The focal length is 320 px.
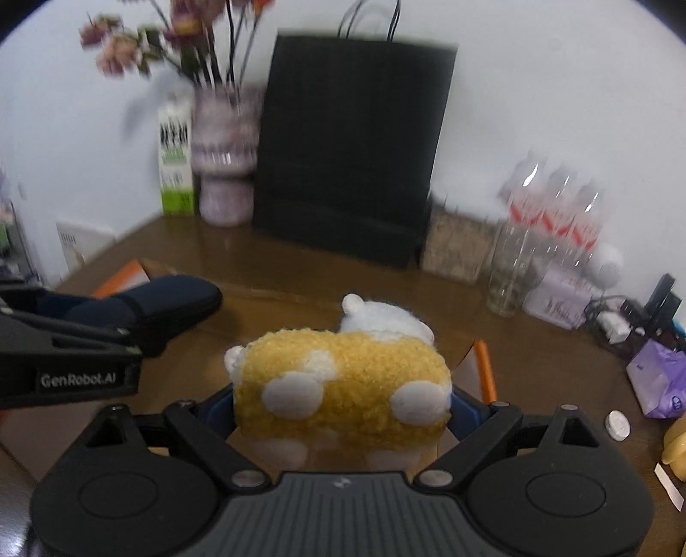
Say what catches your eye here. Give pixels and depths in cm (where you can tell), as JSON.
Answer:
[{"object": "purple pack", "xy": [660, 377]}, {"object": "box", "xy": [485, 369], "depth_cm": 22.5}]

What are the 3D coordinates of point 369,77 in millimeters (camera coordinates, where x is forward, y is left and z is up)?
(328, -33, 296)

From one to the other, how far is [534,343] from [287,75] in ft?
1.640

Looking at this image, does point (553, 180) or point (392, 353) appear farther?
point (553, 180)

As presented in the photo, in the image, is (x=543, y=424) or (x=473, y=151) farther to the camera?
(x=473, y=151)

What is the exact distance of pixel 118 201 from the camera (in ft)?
2.261

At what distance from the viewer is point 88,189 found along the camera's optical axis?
69.1cm

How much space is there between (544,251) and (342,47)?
0.415 meters

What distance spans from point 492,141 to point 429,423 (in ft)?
1.590

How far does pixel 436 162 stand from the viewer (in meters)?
0.466

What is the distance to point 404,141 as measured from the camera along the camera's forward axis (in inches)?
14.32

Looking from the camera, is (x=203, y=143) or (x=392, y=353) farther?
(x=203, y=143)

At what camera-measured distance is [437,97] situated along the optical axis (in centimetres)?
31.4

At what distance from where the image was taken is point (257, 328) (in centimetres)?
29.3

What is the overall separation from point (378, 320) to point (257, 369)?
6.5 centimetres

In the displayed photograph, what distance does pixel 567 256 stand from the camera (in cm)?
42.7

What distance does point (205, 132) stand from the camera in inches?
15.93

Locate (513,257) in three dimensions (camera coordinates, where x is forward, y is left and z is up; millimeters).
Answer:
(408, -244, 75)
